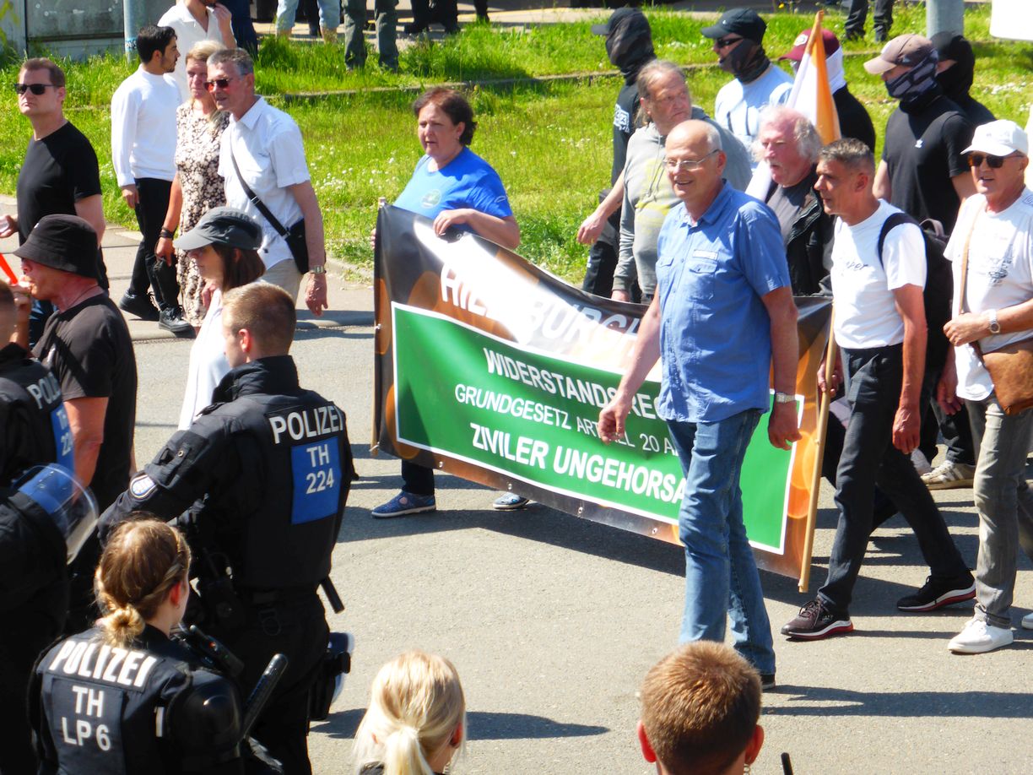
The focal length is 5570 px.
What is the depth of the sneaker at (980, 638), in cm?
1930.3
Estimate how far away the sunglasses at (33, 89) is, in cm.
2370.0
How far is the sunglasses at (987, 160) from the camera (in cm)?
1900.0
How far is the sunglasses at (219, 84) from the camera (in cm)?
2420.0
